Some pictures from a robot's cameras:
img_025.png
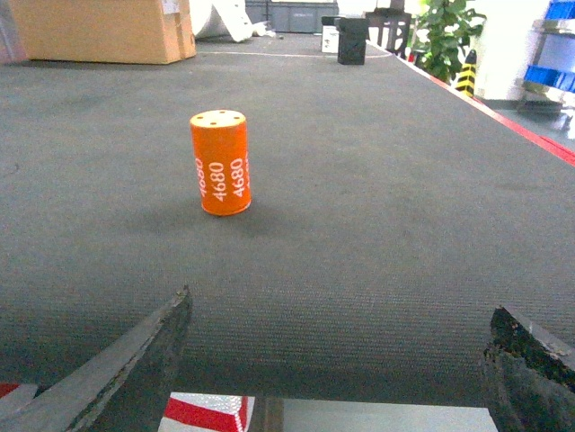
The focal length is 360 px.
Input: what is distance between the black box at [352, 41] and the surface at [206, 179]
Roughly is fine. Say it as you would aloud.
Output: One hundred four centimetres
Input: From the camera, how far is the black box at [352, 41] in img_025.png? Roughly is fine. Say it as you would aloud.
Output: One hundred fifteen centimetres
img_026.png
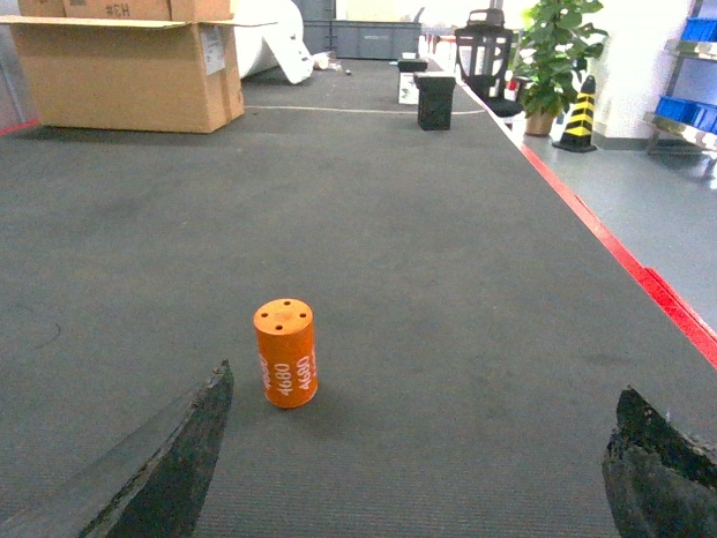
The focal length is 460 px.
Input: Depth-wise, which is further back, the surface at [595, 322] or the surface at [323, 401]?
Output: The surface at [595, 322]
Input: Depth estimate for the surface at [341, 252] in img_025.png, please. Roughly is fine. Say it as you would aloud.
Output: Twenty-eight centimetres
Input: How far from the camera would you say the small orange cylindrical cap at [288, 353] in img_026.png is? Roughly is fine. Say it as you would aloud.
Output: Thirty-five centimetres
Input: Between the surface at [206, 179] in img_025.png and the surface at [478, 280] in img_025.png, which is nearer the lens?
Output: The surface at [478, 280] in img_025.png
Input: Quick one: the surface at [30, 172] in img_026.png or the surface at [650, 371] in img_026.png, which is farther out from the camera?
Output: The surface at [30, 172] in img_026.png
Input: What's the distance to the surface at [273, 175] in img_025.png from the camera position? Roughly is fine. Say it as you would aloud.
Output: Forty centimetres
